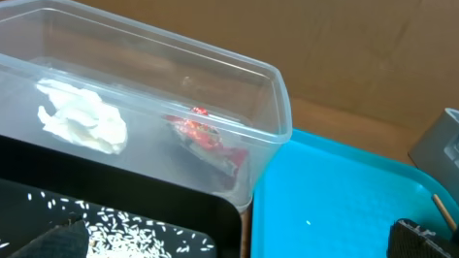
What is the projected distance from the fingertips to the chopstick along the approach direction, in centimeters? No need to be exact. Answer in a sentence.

Ignoring sideways offset, the chopstick is ahead of the fingertips along the gripper's pointing direction by 25 centimetres.

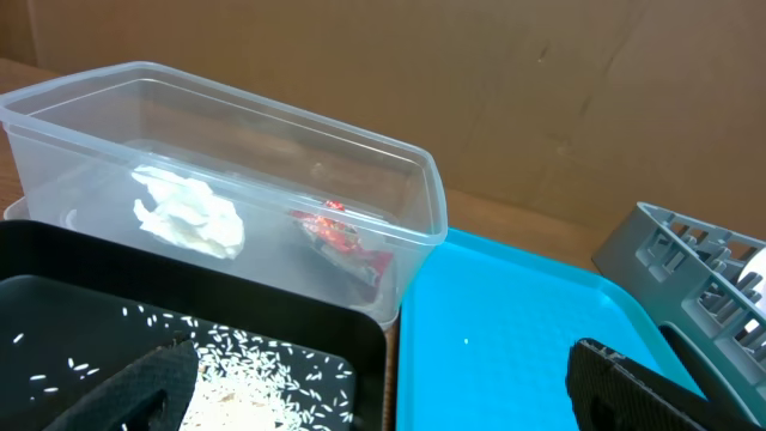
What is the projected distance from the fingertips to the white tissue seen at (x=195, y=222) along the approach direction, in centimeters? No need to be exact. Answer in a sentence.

Ignoring sideways offset, the white tissue seen at (x=195, y=222) is ahead of the fingertips along the gripper's pointing direction by 17 centimetres.

